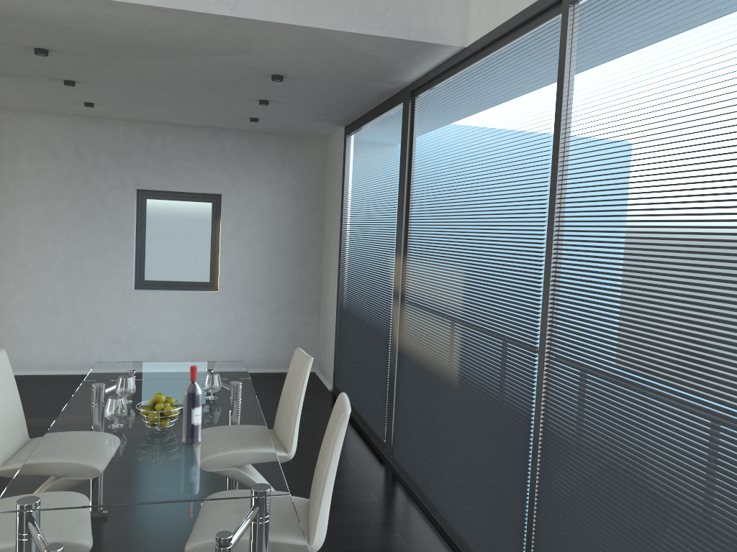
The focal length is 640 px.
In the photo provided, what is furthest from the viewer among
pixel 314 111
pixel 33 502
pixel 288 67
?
pixel 314 111

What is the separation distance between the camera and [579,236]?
2.41m

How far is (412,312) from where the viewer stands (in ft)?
14.2

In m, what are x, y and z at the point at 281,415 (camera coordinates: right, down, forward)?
(-0.49, 0.79, 3.60)

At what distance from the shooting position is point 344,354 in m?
6.09

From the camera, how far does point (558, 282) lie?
2.56m

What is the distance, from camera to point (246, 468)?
2433 mm

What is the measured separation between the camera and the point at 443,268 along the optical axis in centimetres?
381

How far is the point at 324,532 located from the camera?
8.10 feet

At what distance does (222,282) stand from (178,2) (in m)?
4.28

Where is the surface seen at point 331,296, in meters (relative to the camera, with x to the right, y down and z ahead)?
(-0.39, 0.22, 6.78)

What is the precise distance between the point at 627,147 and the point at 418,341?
227 cm

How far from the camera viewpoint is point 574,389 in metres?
2.43

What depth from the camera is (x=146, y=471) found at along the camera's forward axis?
2.36m

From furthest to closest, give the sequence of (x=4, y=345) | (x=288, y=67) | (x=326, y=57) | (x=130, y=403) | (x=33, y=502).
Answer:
1. (x=4, y=345)
2. (x=288, y=67)
3. (x=326, y=57)
4. (x=130, y=403)
5. (x=33, y=502)

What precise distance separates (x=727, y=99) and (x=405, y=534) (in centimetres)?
272

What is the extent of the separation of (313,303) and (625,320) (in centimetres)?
545

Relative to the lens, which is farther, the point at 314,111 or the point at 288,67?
the point at 314,111

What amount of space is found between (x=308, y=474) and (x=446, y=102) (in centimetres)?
260

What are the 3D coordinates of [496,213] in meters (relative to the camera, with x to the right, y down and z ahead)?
(0.62, -0.30, 3.10)

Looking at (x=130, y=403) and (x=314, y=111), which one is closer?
(x=130, y=403)

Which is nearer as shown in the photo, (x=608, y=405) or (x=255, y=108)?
(x=608, y=405)

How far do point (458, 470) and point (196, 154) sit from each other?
15.8 feet
